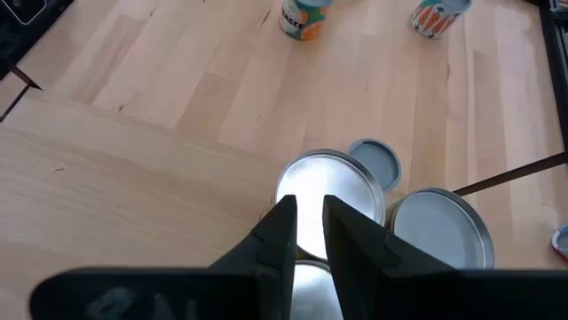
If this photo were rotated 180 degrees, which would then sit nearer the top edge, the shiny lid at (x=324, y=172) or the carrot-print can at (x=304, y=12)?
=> the shiny lid
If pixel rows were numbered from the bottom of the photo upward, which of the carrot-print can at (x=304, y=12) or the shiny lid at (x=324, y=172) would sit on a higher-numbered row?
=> the carrot-print can
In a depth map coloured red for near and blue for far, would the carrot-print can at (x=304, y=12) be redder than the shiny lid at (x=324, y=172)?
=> no
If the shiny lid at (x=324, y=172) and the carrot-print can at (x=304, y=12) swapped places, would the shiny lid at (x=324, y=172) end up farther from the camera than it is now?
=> yes
